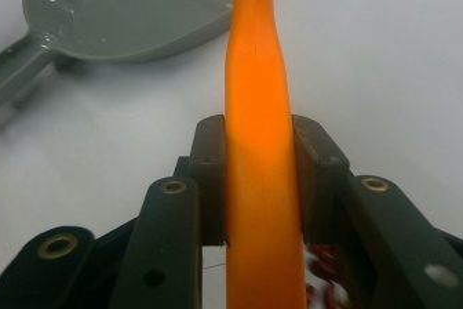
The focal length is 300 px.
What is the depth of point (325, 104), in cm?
19.8
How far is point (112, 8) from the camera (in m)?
0.259
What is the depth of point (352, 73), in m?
0.205
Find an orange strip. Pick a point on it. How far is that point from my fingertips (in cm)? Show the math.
Where the fingertips would meet: at (257, 166), depth ≈ 11.2 cm
Orange strip: at (265, 277), depth ≈ 8.0 cm
Forward = object depth − fingertip depth = 8.0 − 11.2 = -3.2 cm
Right of the fingertips ≈ 0.0 cm
Down from the fingertips ≈ 2.8 cm
Straight-line distance = √(forward² + right² + down²) = √((-3.2)² + 0.0² + 2.8²) = 4.3 cm
